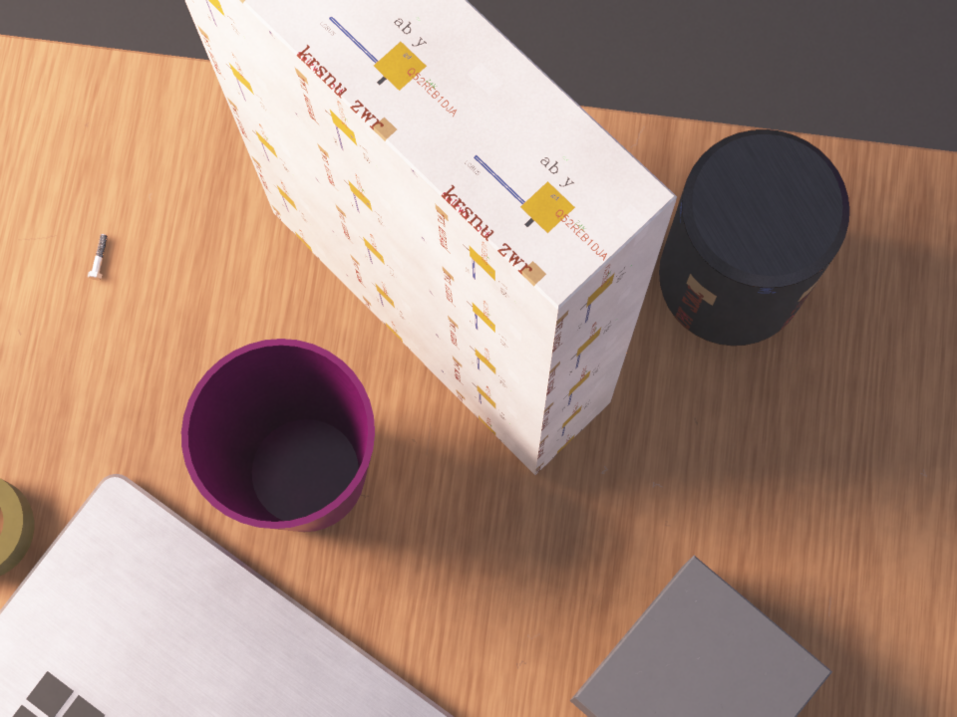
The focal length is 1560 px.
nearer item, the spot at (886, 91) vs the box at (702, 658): the box at (702, 658)
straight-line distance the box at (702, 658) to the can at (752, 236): 18.9 centimeters
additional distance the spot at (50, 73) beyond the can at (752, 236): 14.2 centimeters
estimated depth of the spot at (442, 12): 50.4 centimeters
